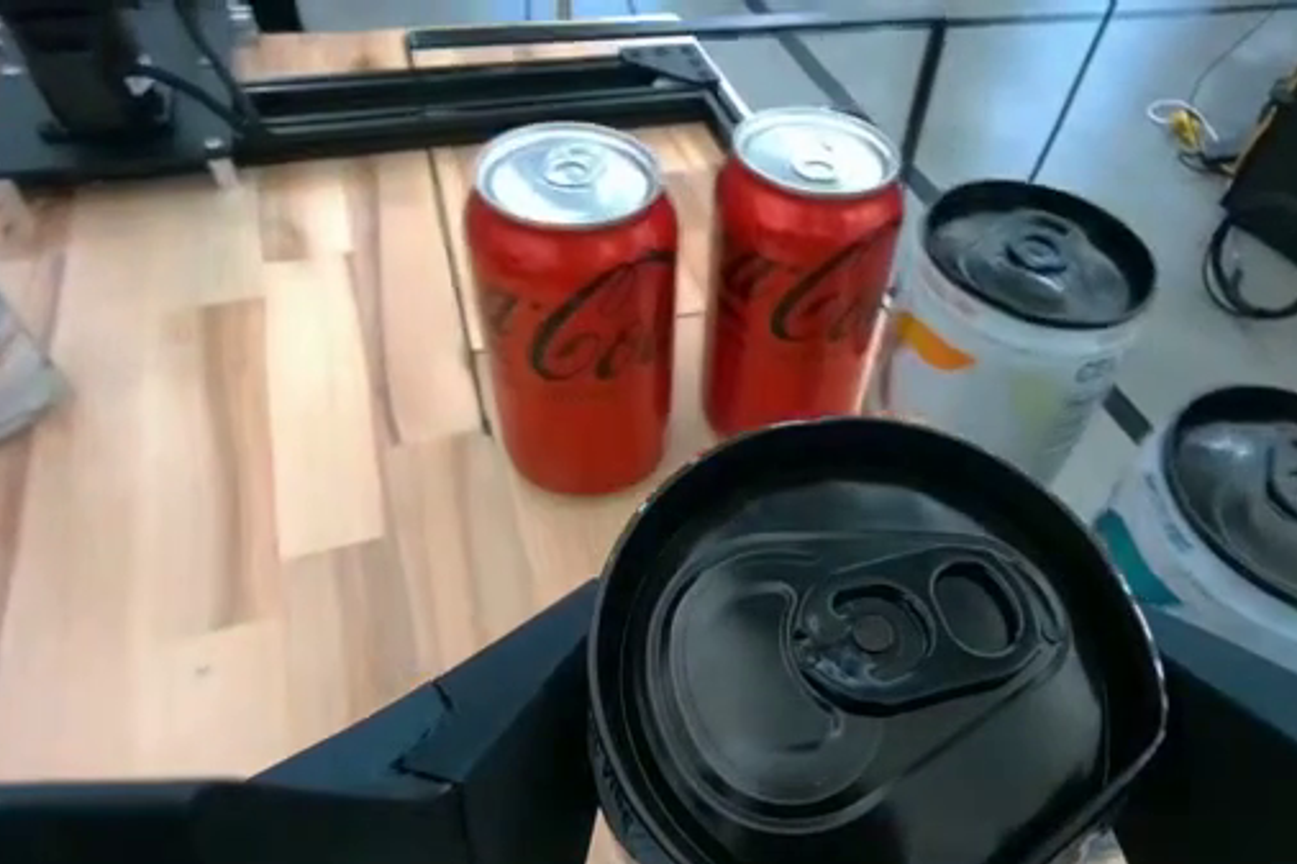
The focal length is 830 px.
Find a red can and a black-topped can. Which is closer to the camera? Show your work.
Red can: pixel (570, 216), depth: about 23.1 cm
Black-topped can: pixel (877, 701), depth: about 8.1 cm
Compare the depths: 8.1 < 23.1
Closer: black-topped can
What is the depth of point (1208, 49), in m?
2.980
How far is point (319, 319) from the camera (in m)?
0.431
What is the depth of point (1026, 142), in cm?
239.7
